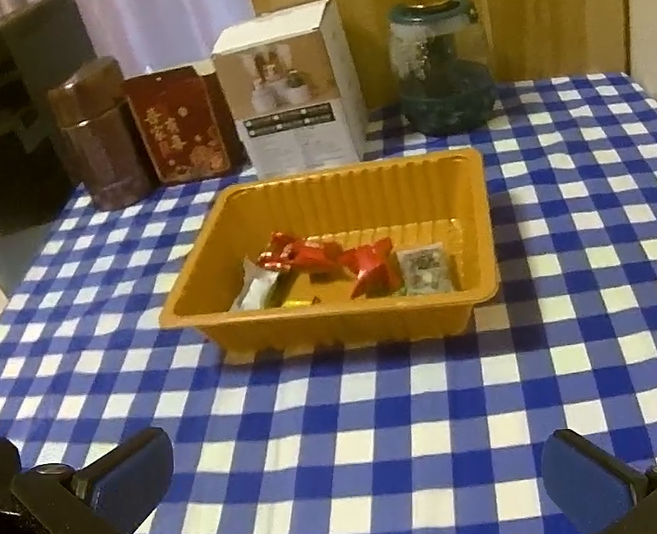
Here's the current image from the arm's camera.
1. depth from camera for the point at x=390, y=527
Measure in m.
0.352
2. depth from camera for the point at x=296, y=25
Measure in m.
0.632
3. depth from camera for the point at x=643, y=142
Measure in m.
0.607
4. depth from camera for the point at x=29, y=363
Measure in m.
0.576
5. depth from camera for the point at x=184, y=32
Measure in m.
1.594
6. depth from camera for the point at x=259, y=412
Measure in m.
0.459
